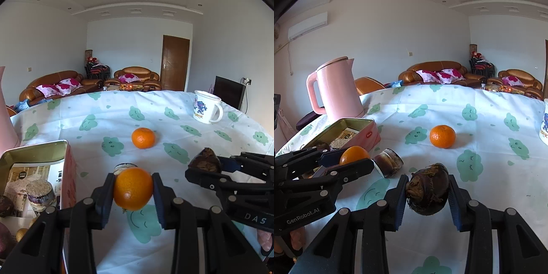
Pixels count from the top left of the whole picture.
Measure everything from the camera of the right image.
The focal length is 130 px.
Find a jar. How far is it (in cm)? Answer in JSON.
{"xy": [389, 162], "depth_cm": 18.0}
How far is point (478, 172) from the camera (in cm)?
18.2
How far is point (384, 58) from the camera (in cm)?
209.7
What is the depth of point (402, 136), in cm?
28.1
